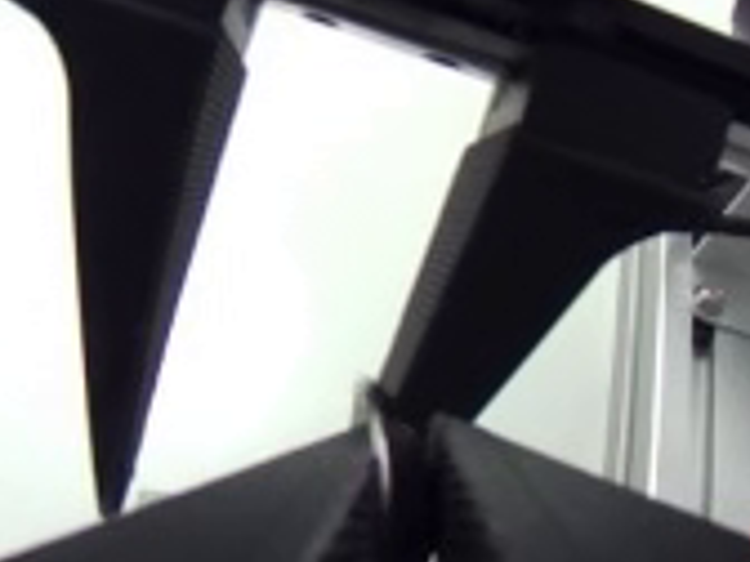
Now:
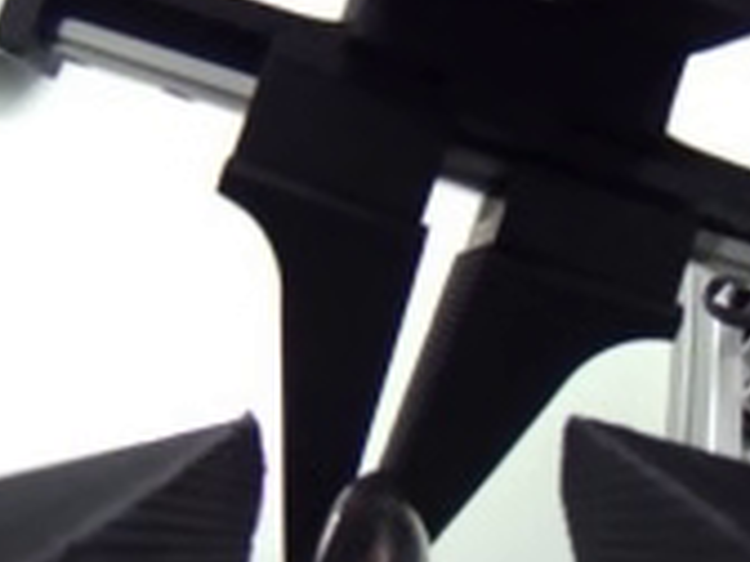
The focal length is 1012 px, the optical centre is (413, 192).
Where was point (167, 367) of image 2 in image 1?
hidden
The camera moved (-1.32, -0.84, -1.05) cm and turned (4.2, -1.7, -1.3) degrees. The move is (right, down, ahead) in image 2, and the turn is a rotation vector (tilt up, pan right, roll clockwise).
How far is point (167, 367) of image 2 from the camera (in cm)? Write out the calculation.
Same point in image 1: hidden, so can't triangulate
Depth by eye ≈ 35.9 cm
